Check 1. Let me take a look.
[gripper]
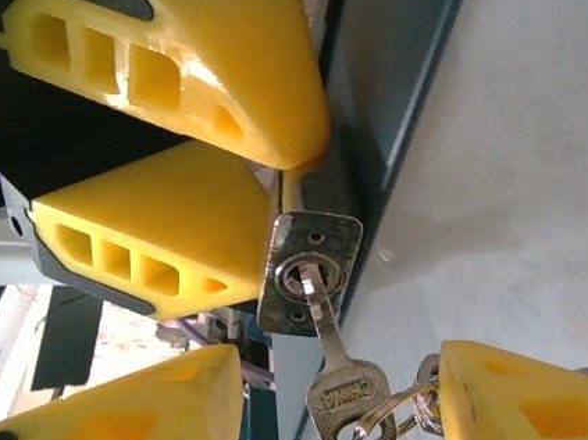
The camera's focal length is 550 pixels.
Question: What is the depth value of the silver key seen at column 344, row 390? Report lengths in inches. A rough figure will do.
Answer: 3 inches

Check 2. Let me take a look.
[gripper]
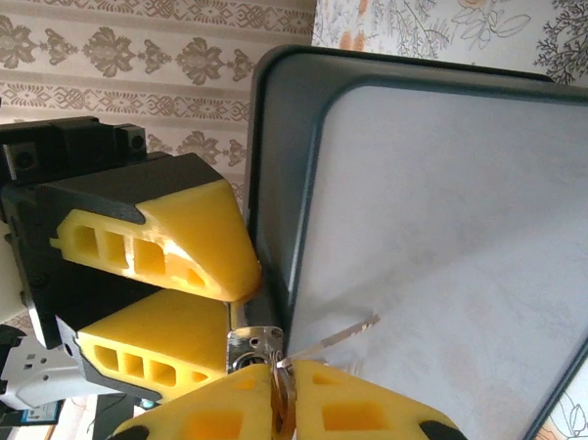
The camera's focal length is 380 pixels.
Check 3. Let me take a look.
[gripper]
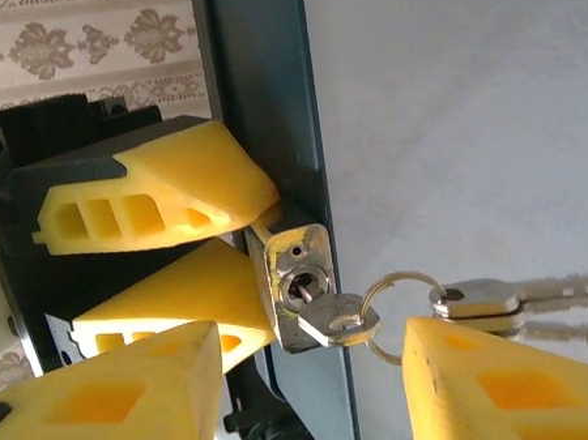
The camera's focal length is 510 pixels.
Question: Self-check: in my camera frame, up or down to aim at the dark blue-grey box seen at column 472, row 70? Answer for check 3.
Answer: up

